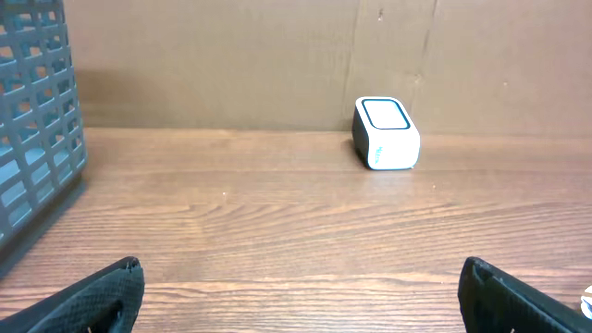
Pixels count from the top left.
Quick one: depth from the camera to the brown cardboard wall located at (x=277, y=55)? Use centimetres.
Approximately 56 centimeters
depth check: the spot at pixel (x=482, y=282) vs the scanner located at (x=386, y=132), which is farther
The scanner located at (x=386, y=132)
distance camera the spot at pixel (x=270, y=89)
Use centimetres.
Approximately 59 centimeters
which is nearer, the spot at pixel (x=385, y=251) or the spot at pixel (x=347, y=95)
The spot at pixel (x=385, y=251)
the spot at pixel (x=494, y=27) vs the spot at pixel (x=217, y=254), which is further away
The spot at pixel (x=494, y=27)
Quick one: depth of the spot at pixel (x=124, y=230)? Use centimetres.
Approximately 34 centimeters
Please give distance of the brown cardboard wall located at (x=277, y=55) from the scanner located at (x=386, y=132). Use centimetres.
Approximately 25 centimeters
